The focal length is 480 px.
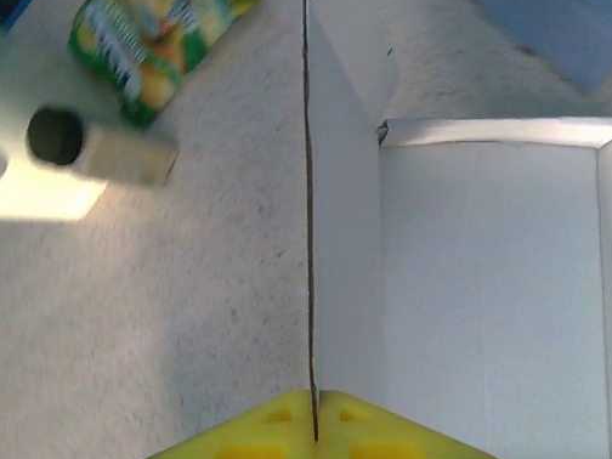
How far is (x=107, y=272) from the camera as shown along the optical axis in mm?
444

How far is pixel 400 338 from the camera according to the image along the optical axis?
0.801 feet

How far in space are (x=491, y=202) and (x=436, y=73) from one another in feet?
0.354

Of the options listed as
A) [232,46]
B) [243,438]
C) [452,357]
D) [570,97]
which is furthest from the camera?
[232,46]

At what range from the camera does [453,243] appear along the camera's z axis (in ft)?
0.818

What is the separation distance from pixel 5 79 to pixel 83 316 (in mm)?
225

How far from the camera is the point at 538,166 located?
255 mm

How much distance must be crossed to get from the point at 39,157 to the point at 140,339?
179mm

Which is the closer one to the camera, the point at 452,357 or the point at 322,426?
the point at 322,426

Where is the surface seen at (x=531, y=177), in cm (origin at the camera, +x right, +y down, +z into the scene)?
(12.1, -2.8, 25.4)

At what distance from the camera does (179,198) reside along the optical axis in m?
0.408

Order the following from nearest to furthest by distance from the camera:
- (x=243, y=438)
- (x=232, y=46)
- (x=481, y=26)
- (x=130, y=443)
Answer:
(x=243, y=438)
(x=481, y=26)
(x=232, y=46)
(x=130, y=443)

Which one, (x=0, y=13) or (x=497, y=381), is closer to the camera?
(x=497, y=381)

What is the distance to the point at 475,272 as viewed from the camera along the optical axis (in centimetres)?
24.9

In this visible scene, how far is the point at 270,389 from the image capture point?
1.183 feet

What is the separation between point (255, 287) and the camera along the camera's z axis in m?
0.370

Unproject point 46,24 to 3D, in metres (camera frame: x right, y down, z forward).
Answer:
(-0.269, -0.212, 0.497)

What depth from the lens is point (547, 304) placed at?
25.1 cm

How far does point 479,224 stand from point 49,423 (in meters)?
0.463

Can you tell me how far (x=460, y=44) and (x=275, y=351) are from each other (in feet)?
0.823

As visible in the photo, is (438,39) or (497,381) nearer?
(497,381)

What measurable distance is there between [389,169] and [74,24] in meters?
0.356

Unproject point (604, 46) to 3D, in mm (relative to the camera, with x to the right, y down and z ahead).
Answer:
(163, -100, 258)
